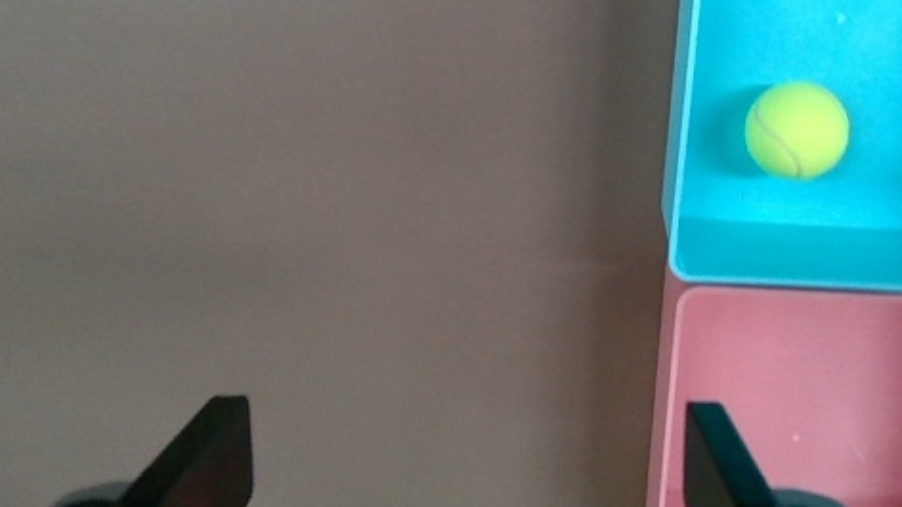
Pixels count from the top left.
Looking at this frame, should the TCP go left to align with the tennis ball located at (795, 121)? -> no
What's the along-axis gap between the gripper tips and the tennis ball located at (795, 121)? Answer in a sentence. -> Along where the gripper points, the separation between its tips and the tennis ball located at (795, 121) is 12.3 in.
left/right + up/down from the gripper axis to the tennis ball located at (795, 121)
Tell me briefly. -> Go 7.4 in right and 1.6 in up.
